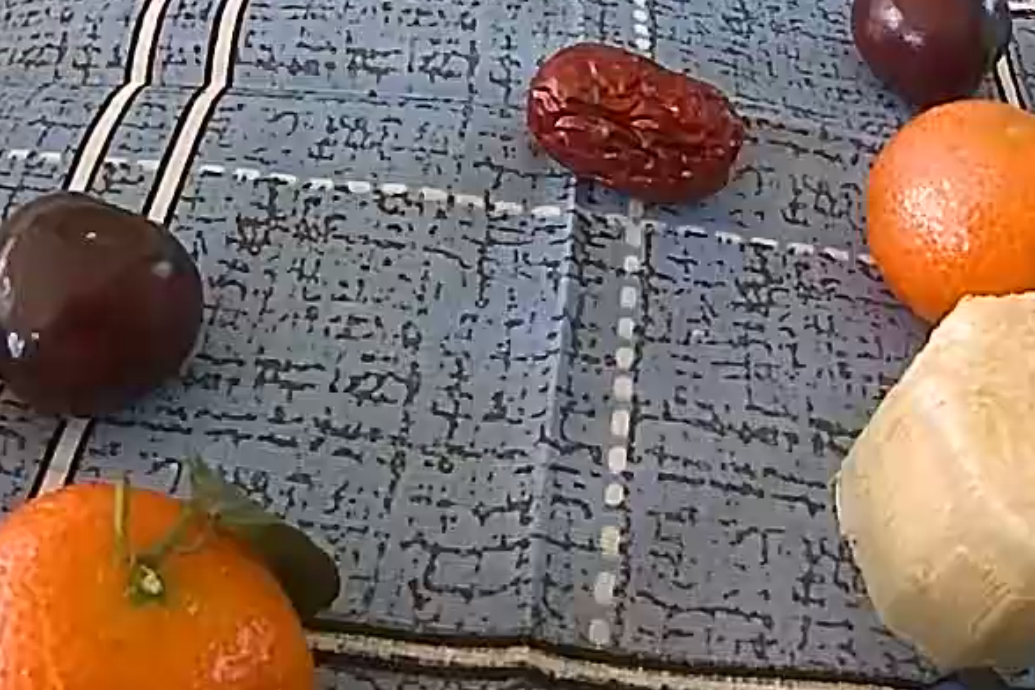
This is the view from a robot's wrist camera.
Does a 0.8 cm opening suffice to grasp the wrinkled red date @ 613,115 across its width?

Nope.

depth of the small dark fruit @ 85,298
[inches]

4.9 in.

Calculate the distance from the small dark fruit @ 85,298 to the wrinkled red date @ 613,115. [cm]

7.5 cm.

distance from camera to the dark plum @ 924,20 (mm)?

161 mm.

